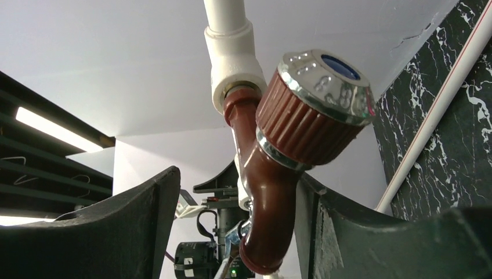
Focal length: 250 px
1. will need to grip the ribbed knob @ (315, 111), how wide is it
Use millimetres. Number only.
33
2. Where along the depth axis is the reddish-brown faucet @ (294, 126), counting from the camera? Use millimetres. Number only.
81
